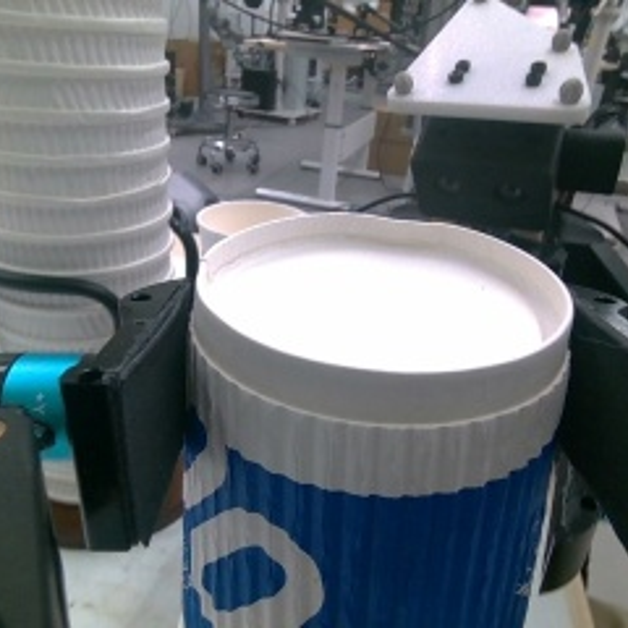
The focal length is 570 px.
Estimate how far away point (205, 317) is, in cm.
8.3
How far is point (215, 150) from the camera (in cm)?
337.6
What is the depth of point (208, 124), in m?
4.049
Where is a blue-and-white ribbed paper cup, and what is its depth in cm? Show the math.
Position in the image: (380, 325)
Edge pixels: (200, 417), (551, 434)
Size in the image = √((551 - 200)² + (434 - 417)²) = 351 px
True size ≈ 5.1 cm
Depth = focal length · true size / size in the image = 570 · 5.1 / 351 = 8.3 cm
